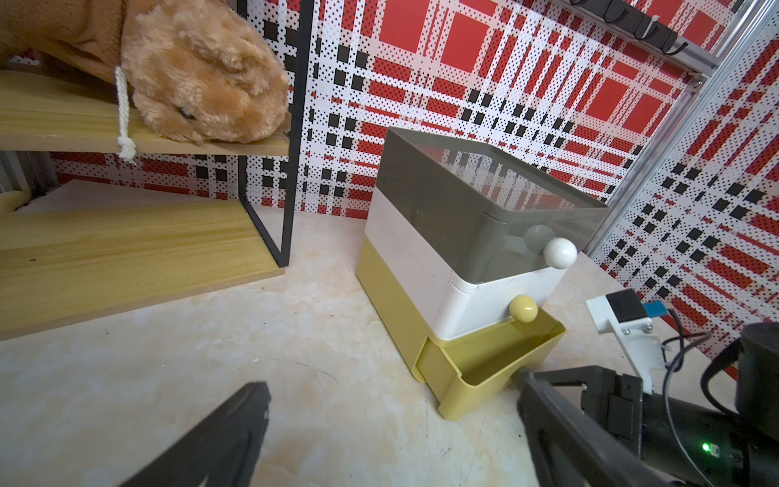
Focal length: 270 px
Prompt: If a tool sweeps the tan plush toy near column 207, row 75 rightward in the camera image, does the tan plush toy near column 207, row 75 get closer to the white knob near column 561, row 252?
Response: yes

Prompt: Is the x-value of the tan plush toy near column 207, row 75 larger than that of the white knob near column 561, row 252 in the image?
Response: no

